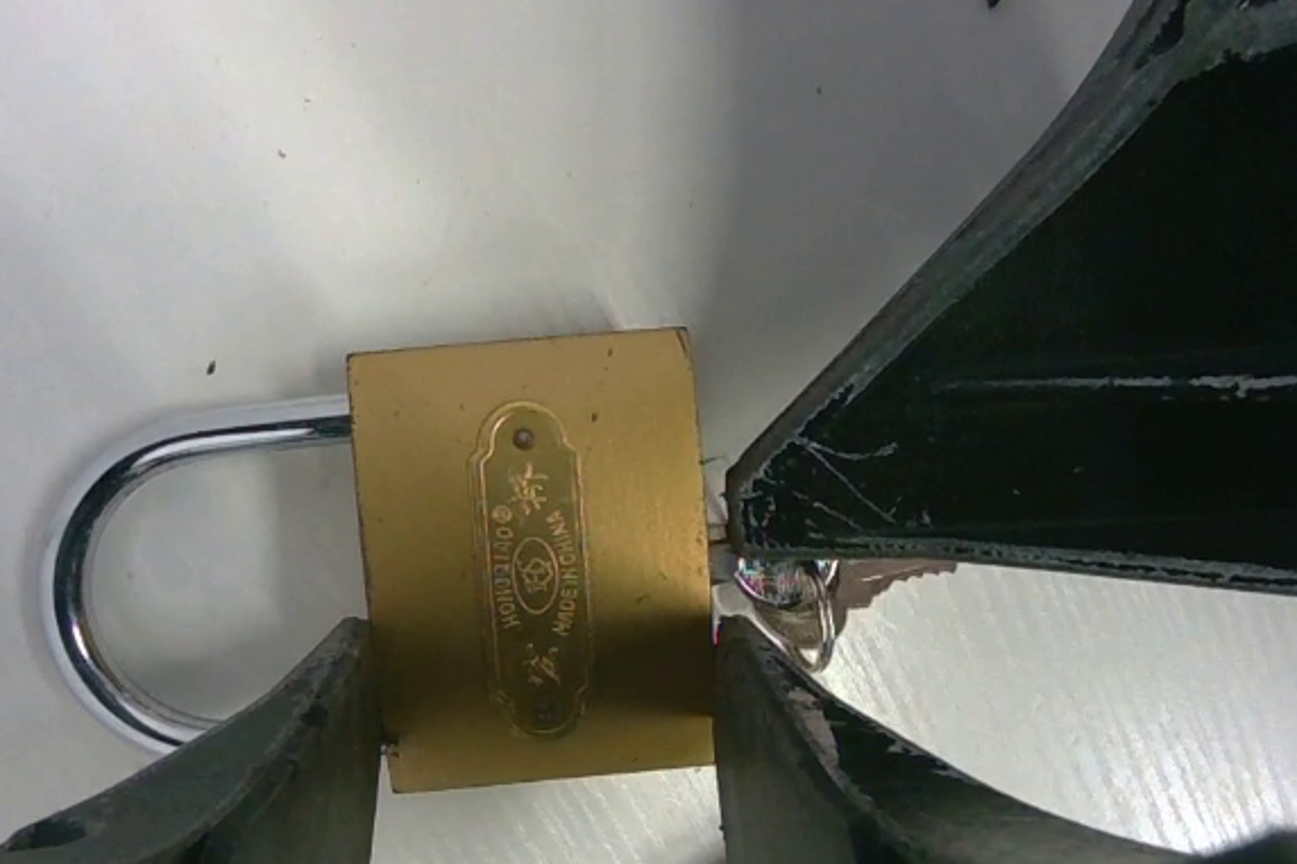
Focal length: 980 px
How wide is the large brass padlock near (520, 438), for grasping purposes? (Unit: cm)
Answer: 4.9 cm
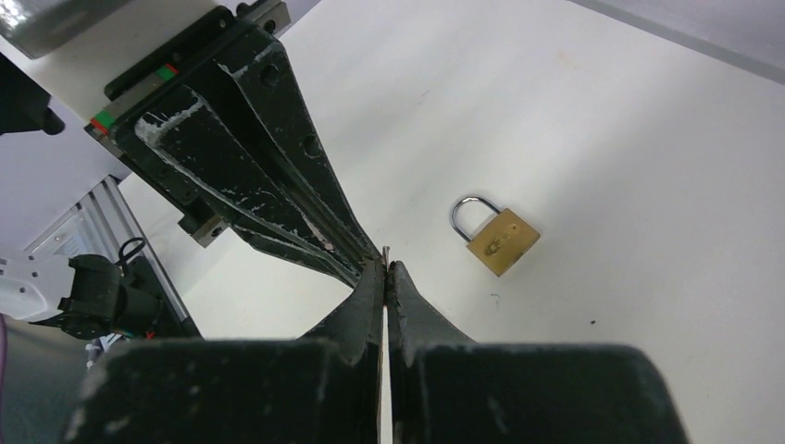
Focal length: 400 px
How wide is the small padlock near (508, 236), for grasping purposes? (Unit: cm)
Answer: 6.6 cm
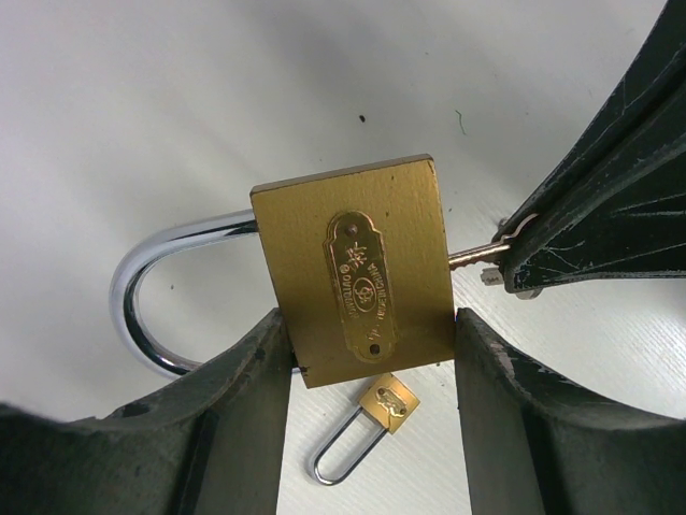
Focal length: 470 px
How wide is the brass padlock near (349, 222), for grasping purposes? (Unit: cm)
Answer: 5.0 cm
